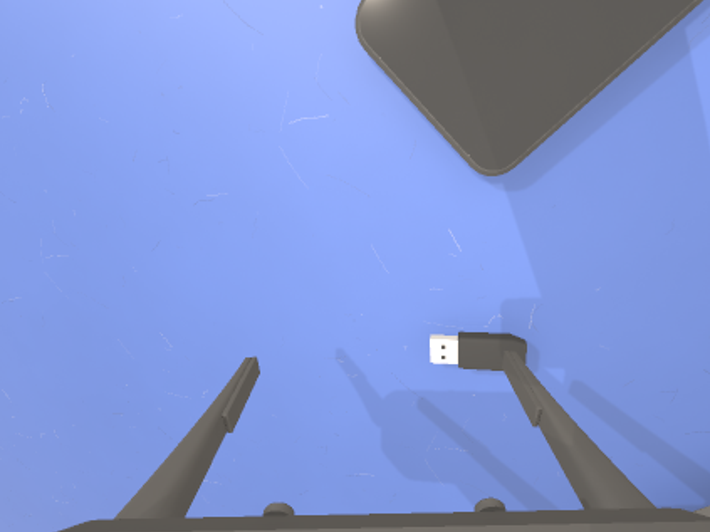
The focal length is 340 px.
Query: Is pixel [56, 346] less than 0.1 m from the camera? (Y/N)
Result: N.
Query: Find the depth of the plug at pixel [475, 349]. I need it in m.
Result: 0.138
Query: Check whether the distance from the camera to pixel [67, 182] exceeds 0.13 m. (Y/N)
Result: Y.
Query: please estimate depth for pixel [469, 192]
I need it in m.
Result: 0.127
